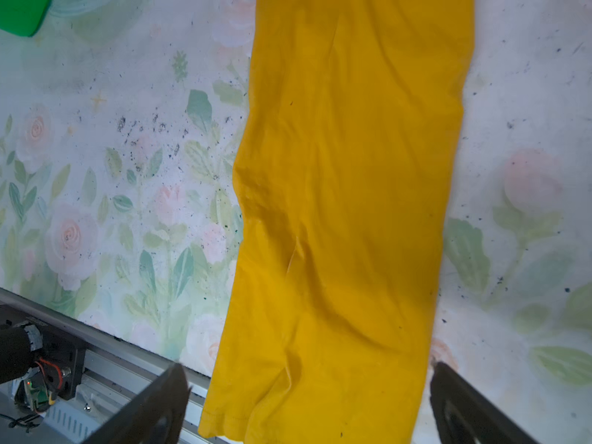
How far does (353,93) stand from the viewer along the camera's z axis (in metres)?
0.220

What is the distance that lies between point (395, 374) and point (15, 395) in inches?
20.66

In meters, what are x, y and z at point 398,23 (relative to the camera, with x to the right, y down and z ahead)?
(0.084, -0.150, 0.205)

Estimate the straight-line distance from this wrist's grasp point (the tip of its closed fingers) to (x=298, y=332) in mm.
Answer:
131

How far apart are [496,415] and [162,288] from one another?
303 mm

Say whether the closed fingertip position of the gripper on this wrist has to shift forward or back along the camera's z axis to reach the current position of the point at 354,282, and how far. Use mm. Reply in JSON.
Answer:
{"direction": "forward", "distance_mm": 114}

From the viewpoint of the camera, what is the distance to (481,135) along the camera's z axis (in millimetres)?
183

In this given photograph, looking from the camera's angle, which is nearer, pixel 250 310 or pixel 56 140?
pixel 250 310

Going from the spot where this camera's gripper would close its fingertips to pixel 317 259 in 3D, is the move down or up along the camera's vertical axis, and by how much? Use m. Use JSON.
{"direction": "up", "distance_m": 0.023}

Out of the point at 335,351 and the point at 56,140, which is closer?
the point at 335,351

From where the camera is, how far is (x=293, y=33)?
244 millimetres

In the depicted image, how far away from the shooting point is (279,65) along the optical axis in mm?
249

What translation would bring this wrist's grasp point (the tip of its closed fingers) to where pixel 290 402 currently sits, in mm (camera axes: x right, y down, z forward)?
(-8, 94, 121)

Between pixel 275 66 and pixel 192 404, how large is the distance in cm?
33.1

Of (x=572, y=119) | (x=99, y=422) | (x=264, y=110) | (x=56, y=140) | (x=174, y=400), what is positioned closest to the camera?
(x=174, y=400)

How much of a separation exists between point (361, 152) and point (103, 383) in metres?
0.393

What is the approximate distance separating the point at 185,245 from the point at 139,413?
225 mm

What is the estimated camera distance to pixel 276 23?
0.252 metres

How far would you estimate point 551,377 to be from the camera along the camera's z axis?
153 millimetres

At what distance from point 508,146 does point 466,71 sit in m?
0.063

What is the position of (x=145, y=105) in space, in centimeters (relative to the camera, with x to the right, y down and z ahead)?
(-18.1, -13.1, 31.8)

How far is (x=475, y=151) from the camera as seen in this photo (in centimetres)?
18.4

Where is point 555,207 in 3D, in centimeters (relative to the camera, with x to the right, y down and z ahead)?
(17.8, -0.9, 16.2)

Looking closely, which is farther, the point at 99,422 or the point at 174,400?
the point at 99,422

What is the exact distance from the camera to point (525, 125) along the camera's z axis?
0.569ft

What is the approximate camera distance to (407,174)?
0.198 m

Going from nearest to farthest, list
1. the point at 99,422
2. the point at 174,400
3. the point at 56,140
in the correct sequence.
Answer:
the point at 174,400, the point at 99,422, the point at 56,140
